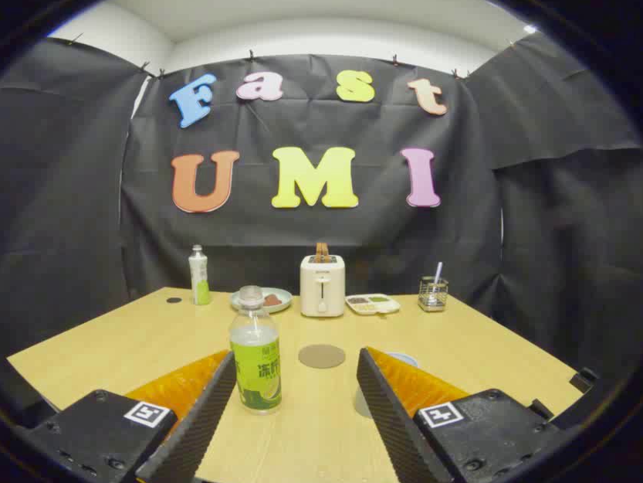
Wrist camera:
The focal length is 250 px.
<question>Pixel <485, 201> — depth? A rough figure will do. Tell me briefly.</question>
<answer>It's 96 cm away.</answer>
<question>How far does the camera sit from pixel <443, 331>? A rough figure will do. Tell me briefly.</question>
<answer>Roughly 52 cm from the viewpoint.</answer>
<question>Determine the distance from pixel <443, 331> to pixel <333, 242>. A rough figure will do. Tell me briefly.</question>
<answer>roughly 56 cm</answer>
